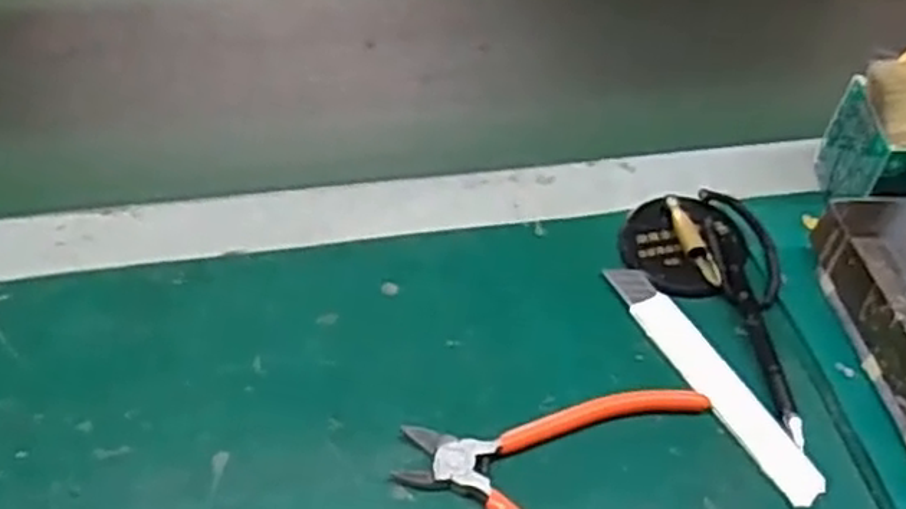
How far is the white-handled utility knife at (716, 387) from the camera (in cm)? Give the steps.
Opposite edges: (616, 269), (816, 500)
Actual size across the line of sight ≈ 15.2 cm
Size in pixels = √((816 - 616)² + (500 - 269)²) = 306 px
Focal length ≈ 920 px
Depth = focal length · actual size / size in pixels = 920 · 15.2 / 306 = 45.7 cm
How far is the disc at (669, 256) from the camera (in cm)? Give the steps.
Opposite edges: (618, 247), (747, 247)
Actual size across the line of sight ≈ 7.1 cm
Size in pixels = 747 - 618 = 129 px
Depth = focal length · actual size / size in pixels = 920 · 7.1 / 129 = 50.6 cm
